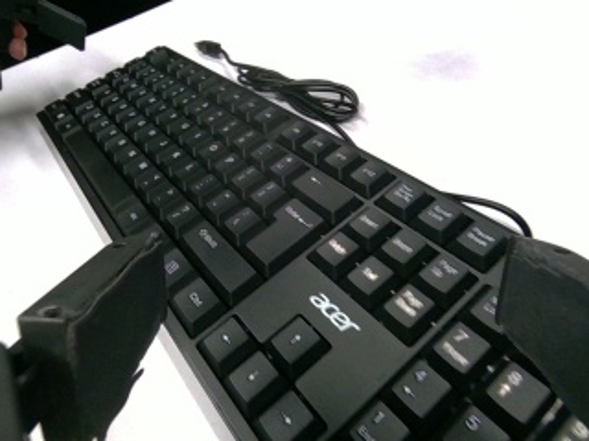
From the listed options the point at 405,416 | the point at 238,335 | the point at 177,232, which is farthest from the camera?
the point at 177,232

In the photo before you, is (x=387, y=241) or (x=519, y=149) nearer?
(x=387, y=241)

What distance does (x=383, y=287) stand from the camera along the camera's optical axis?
0.15 meters

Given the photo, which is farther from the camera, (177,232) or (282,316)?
(177,232)

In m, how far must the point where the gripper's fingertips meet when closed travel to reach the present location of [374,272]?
0.05

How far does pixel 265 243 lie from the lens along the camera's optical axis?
0.582ft

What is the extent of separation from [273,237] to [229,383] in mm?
64

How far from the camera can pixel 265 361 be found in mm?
141

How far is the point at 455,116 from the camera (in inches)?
9.56

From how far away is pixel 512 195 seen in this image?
190 mm

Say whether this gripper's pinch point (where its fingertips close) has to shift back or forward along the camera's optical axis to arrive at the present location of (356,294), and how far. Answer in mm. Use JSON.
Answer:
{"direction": "forward", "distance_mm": 42}

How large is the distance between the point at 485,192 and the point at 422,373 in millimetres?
106

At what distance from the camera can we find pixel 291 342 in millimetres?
144

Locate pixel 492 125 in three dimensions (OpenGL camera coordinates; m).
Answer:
(0.114, 0.055, -0.230)

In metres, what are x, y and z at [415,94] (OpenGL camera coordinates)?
(0.081, 0.085, -0.269)

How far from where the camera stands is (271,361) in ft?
0.47

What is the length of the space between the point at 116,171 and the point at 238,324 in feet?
0.47

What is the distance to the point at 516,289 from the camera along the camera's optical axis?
8.6cm

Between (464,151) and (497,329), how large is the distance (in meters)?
0.12

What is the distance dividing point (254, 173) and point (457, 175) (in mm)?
105

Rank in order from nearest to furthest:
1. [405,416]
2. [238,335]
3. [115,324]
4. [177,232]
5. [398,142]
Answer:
[115,324] < [405,416] < [238,335] < [177,232] < [398,142]

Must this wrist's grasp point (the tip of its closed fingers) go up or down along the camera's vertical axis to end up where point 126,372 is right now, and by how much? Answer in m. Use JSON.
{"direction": "down", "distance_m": 0.022}

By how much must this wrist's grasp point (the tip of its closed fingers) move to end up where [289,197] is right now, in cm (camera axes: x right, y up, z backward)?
(-1.0, 1.8, -8.5)

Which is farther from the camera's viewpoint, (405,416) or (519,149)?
(519,149)

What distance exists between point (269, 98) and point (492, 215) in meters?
0.18

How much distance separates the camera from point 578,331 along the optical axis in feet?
0.23

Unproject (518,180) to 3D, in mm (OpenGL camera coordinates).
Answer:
(109, 19, -196)
